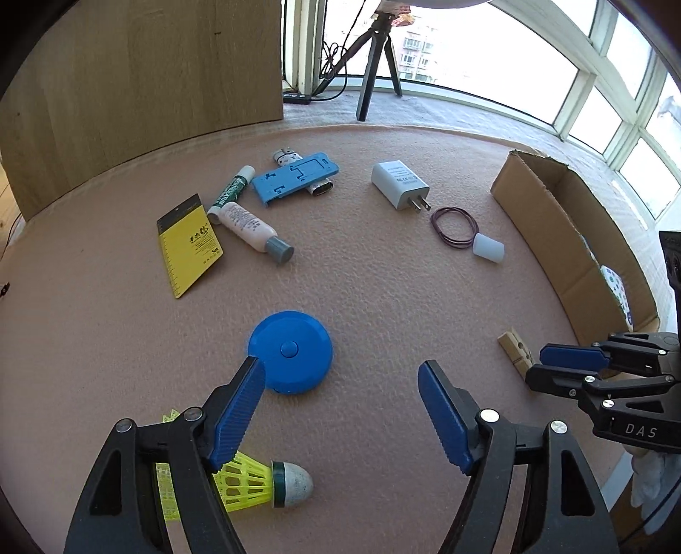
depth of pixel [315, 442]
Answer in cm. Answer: The depth is 13.3 cm.
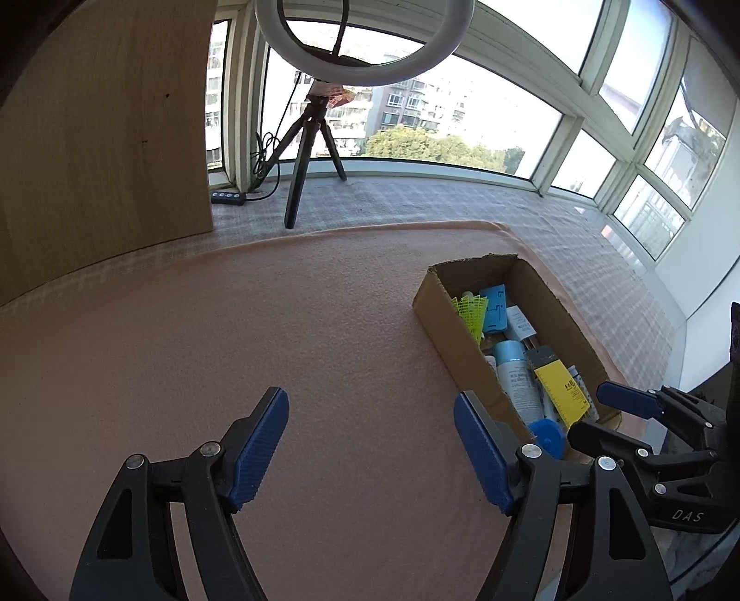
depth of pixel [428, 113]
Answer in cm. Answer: The depth is 51.2 cm.
